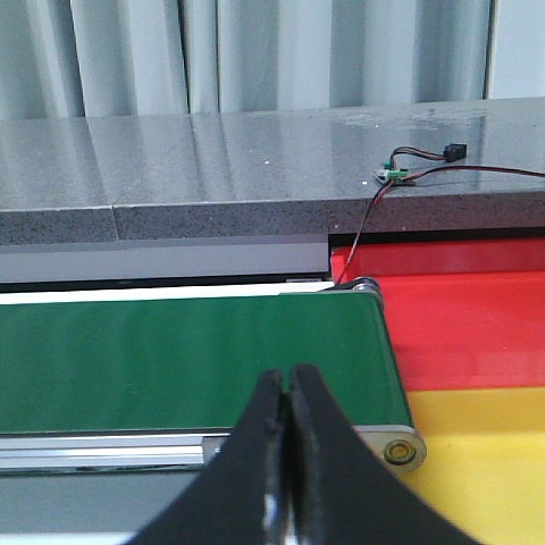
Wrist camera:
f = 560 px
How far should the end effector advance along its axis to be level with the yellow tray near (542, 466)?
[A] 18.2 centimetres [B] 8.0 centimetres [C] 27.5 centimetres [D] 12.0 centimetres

[A] 18.2 centimetres

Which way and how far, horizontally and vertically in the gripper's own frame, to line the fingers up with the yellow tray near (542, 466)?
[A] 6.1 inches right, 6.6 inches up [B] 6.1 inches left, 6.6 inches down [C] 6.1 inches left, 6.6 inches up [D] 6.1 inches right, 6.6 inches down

[D] 6.1 inches right, 6.6 inches down

